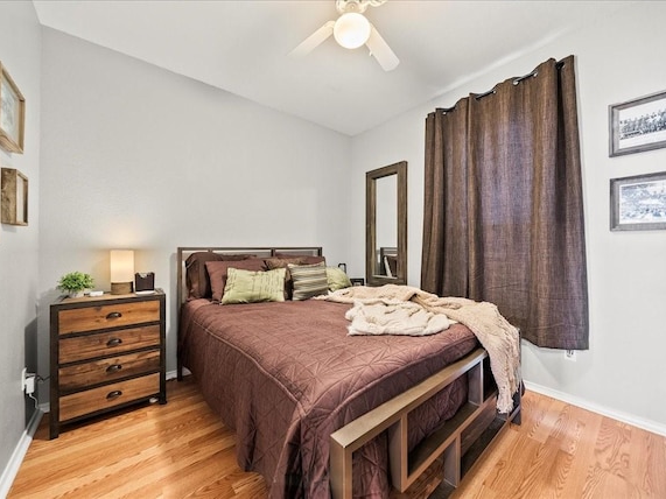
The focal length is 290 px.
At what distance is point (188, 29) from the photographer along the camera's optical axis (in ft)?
6.88

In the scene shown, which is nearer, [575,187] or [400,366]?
[400,366]

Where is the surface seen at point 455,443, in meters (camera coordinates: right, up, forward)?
(0.57, -0.90, 1.34)

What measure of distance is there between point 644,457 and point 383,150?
3.34 meters

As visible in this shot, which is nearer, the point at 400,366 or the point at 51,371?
the point at 400,366

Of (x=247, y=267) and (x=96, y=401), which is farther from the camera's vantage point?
(x=247, y=267)

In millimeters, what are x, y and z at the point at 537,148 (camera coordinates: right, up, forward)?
(1548, 767, 2195)

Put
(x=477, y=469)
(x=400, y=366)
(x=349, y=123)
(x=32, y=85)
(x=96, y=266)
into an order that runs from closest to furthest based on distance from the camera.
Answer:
1. (x=400, y=366)
2. (x=477, y=469)
3. (x=32, y=85)
4. (x=96, y=266)
5. (x=349, y=123)

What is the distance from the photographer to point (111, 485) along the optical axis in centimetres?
140

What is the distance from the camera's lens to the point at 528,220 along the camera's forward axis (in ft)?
7.48

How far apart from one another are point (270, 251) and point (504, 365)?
7.84 feet

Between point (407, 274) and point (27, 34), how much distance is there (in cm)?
351

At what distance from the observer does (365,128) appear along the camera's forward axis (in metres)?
3.85

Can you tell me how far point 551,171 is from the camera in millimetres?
2103

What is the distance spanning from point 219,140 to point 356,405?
2.76 metres

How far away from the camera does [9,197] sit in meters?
1.43

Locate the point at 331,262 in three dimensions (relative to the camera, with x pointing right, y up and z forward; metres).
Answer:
(-0.02, -0.18, 3.92)

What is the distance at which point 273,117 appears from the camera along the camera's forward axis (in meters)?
3.29

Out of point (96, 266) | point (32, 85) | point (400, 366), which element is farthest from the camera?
point (96, 266)

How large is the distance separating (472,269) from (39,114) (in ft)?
11.5

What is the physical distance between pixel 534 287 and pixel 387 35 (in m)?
2.19

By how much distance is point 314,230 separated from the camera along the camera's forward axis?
145 inches

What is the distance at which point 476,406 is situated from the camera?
5.09ft
